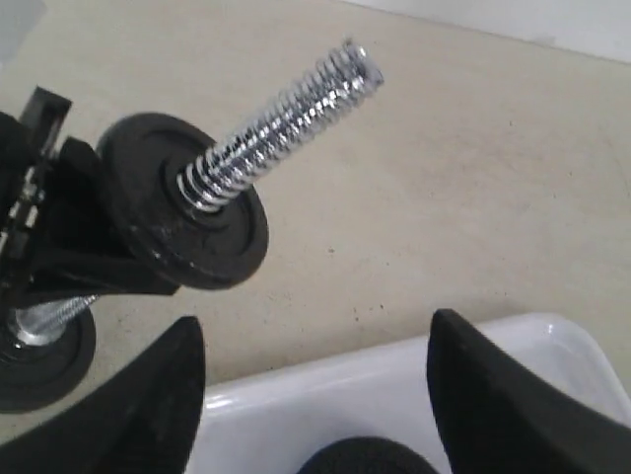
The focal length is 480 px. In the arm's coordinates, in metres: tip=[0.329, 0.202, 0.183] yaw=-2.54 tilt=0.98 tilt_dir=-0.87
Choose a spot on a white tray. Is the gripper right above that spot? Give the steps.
White tray: at (266, 422)
Where the gripper would land: (357, 466)
Gap right in the image: about -0.053 m
Gap up in the image: about 0.027 m
Image right, in the arm's axes = (cos(yaw), sin(yaw)) = (cos(-2.54), sin(-2.54)) = (-0.824, -0.566)
Image up, in the arm's axes = (-sin(yaw), cos(yaw)) = (0.566, -0.824)
Move = gap right * image right + gap up * image up = -0.053 * (-0.824, -0.566) + 0.027 * (0.566, -0.824) = (0.059, 0.008) m
New position = tip + move = (0.329, 0.202) + (0.059, 0.008) = (0.388, 0.210) m
Distance to move = sqrt(0.059^2 + 0.008^2) = 0.060 m
Lined up (within 0.02 m)? 0.060 >= 0.02, so no
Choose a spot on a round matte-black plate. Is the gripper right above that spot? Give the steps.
Round matte-black plate: at (37, 375)
Where the gripper would land: (357, 466)
Gap right in the image: about -0.177 m
Gap up in the image: about 0.045 m
Image right, in the arm's axes = (cos(yaw), sin(yaw)) = (cos(-2.54), sin(-2.54)) = (-0.824, -0.566)
Image up, in the arm's axes = (-sin(yaw), cos(yaw)) = (0.566, -0.824)
Move = gap right * image right + gap up * image up = -0.177 * (-0.824, -0.566) + 0.045 * (0.566, -0.824) = (0.171, 0.063) m
New position = tip + move = (0.329, 0.202) + (0.171, 0.063) = (0.500, 0.265) m
Distance to move = sqrt(0.171^2 + 0.063^2) = 0.182 m
Lined up (within 0.02 m)? 0.182 >= 0.02, so no
